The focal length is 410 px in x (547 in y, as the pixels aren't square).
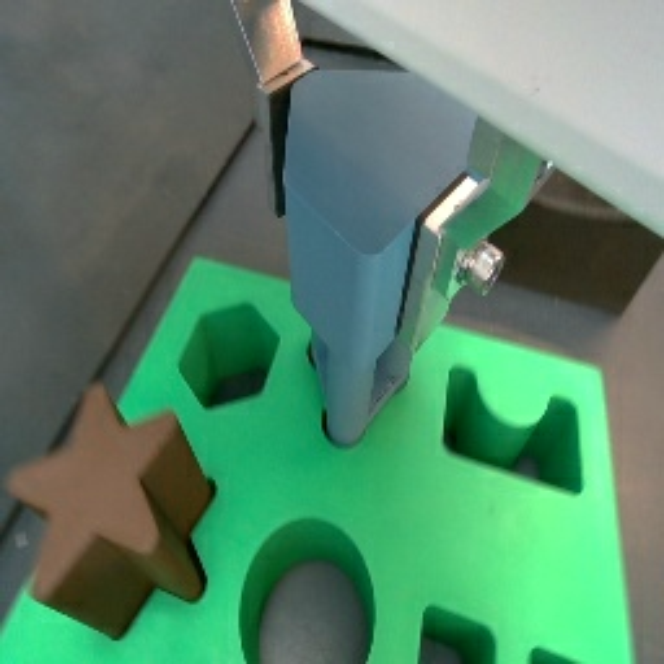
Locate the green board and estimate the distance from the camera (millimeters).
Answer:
[592,533], 167 millimeters

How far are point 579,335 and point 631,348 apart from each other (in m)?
0.03

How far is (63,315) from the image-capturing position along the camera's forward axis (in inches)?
9.76

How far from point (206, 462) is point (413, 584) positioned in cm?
9.7

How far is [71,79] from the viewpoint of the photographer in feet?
0.89

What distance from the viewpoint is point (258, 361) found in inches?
10.31

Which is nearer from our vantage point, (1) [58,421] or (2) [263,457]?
(2) [263,457]

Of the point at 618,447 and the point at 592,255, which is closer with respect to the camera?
the point at 618,447

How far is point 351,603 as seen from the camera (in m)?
0.20

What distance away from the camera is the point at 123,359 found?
0.887 ft

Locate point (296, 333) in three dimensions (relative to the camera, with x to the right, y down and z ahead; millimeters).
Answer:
(-14, -1, 217)

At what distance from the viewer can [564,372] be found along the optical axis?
204mm

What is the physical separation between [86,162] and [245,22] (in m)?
0.20

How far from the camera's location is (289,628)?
191 mm

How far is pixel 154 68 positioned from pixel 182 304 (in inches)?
6.98

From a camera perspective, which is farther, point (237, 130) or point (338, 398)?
point (237, 130)

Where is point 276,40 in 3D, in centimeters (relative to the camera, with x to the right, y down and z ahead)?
(-1.5, -7.1, 12.9)

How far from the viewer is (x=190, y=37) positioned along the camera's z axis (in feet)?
1.13
